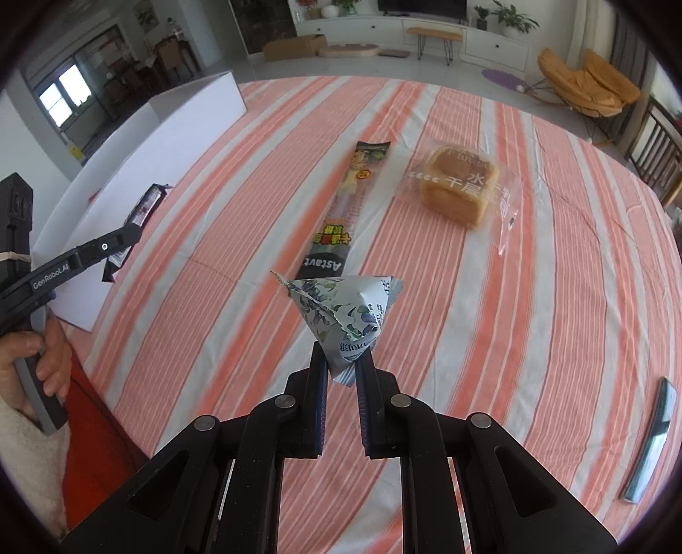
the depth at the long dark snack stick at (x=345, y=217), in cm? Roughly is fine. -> 26
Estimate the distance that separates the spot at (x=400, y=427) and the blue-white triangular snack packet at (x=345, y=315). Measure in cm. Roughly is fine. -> 5
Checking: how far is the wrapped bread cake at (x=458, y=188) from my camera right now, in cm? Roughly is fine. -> 21
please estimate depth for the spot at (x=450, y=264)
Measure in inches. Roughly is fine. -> 9
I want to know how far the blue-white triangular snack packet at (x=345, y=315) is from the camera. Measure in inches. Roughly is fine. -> 4
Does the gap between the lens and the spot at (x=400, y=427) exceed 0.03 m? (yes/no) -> yes
